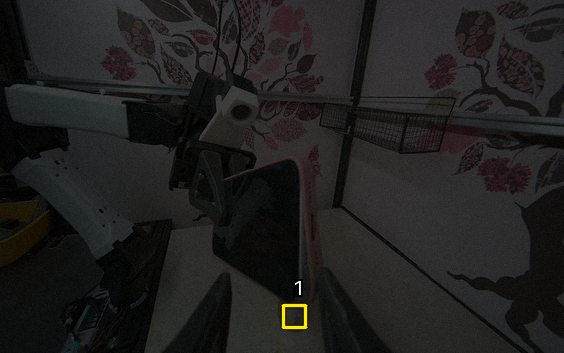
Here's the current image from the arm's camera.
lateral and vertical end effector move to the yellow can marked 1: 4.4 cm to the right, then 33.0 cm down.
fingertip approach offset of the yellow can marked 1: 16.0 cm.
